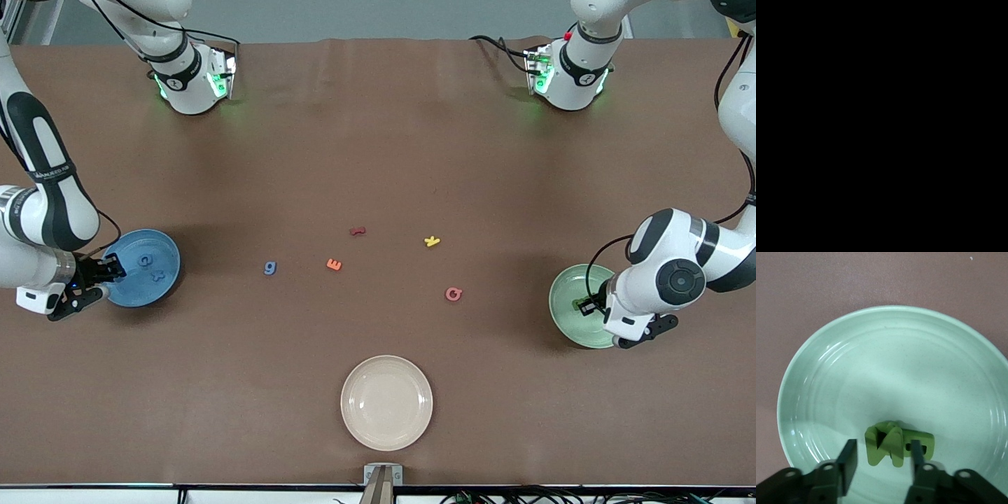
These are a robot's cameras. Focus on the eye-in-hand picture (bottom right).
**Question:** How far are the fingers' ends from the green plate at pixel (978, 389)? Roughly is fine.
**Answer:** ~4 in

